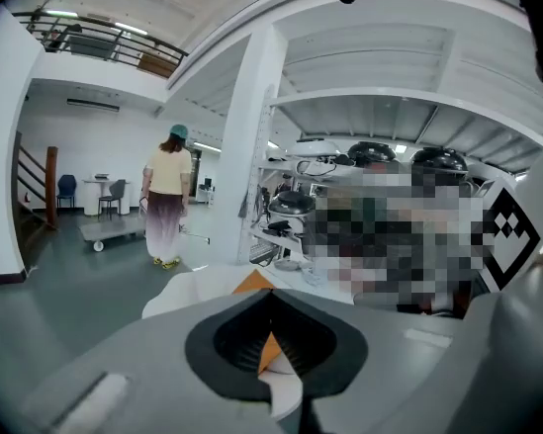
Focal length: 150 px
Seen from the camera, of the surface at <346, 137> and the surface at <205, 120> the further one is the surface at <205, 120>.
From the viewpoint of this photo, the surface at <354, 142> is 41.2 inches away.
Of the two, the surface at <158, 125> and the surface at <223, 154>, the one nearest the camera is the surface at <223, 154>.
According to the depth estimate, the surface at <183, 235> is 104.3 inches from the camera.
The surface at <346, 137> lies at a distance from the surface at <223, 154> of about 38.3 inches.
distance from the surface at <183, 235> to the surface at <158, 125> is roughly 105.7 inches
